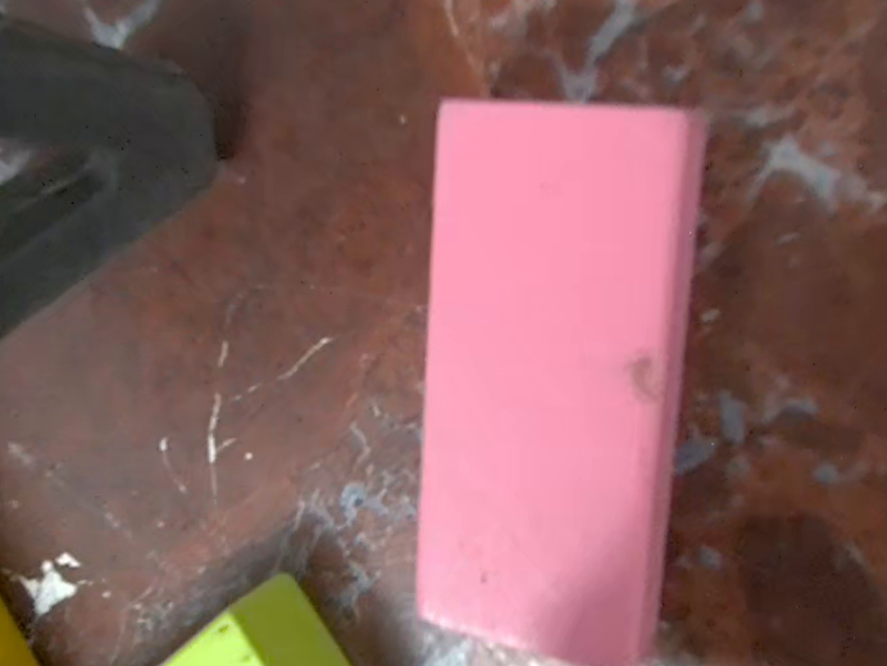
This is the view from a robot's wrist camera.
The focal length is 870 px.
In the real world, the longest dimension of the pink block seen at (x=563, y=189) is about 6.0cm.
